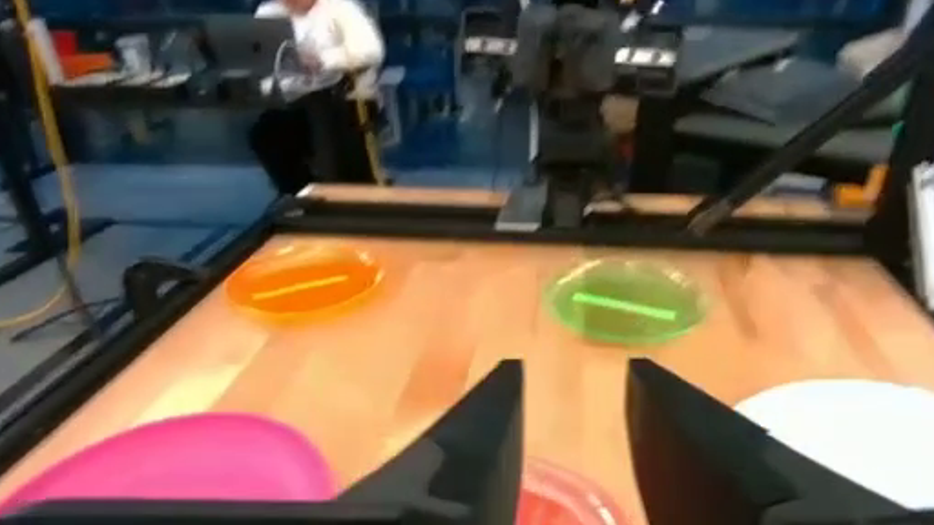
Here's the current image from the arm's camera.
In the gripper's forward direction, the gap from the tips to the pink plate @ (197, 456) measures 22.7cm.
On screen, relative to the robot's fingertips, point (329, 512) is lower.
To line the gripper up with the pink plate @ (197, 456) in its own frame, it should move 22.2cm left and 18.7cm down.
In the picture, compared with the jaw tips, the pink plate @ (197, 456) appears lower.
